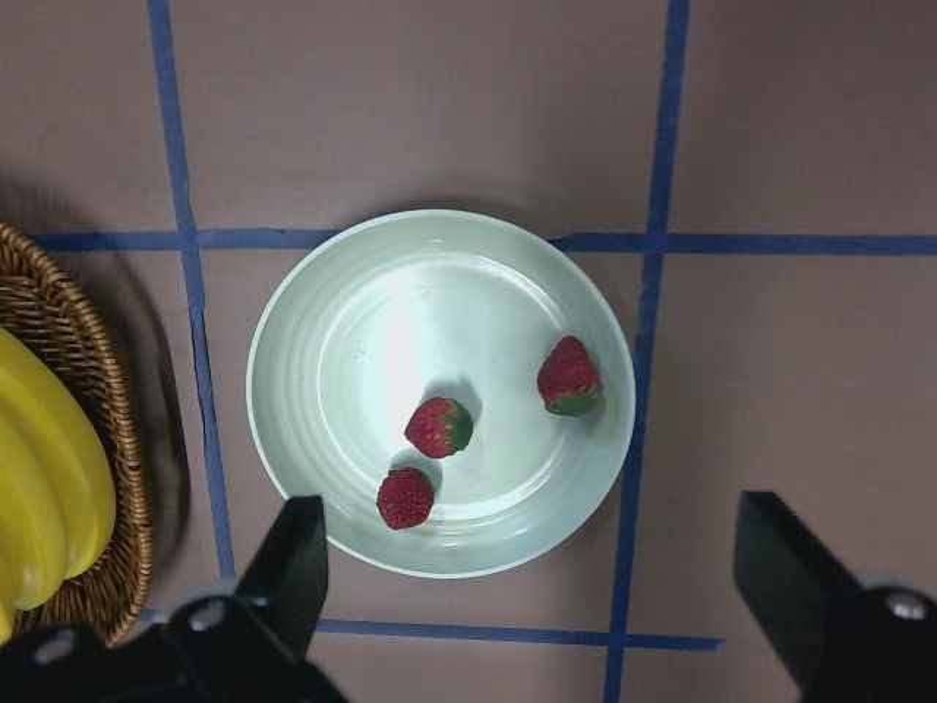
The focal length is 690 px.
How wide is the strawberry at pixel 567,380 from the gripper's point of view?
0.029 meters

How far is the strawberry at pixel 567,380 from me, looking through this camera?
0.326 meters

